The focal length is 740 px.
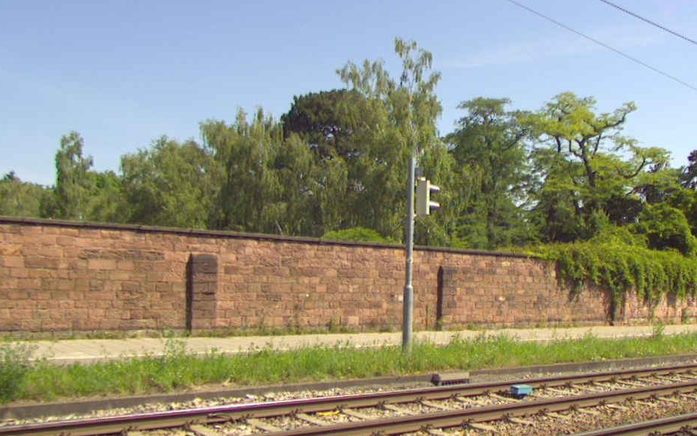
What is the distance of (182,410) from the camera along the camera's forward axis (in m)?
7.65

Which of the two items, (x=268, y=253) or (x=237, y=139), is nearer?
(x=268, y=253)

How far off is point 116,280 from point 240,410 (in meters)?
6.90

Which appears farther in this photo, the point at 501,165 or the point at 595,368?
the point at 501,165

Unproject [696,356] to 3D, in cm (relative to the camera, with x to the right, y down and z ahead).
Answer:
(754, 286, 1543)

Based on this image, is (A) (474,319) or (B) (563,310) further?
(B) (563,310)

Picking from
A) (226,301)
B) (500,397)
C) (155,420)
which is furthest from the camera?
(226,301)

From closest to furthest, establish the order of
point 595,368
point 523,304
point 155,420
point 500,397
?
point 155,420, point 500,397, point 595,368, point 523,304

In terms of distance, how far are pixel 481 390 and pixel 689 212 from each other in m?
24.0

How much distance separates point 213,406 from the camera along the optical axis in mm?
8448

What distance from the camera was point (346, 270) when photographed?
1733 cm

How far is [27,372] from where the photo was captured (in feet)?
28.2

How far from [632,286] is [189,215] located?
44.6 metres

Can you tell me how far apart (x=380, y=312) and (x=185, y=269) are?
5.14 meters

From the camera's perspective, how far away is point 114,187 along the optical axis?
6857 cm

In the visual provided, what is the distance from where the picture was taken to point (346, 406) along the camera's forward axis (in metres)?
8.84

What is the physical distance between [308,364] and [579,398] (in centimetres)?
359

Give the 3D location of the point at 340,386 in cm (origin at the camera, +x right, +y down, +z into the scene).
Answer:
(-11, 217, 978)

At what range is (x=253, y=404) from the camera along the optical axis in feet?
26.8

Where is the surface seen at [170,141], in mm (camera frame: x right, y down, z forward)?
(-16887, -6888, 72764)

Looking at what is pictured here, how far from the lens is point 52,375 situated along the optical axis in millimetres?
8413

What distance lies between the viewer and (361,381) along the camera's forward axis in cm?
997

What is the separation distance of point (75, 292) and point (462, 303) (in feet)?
32.6
